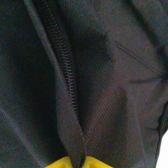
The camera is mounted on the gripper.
(1) Need to align with the black coil zipper located at (66, 73): what's my horizontal and vertical correction?
[A] left 0.007 m, down 0.045 m [B] left 0.007 m, up 0.045 m
Solution: [B] left 0.007 m, up 0.045 m
(2) If the gripper moves 0.014 m in the direction it points, is it still short of the black coil zipper located at (66, 73), or not?
[A] No [B] Yes
Solution: [B] Yes
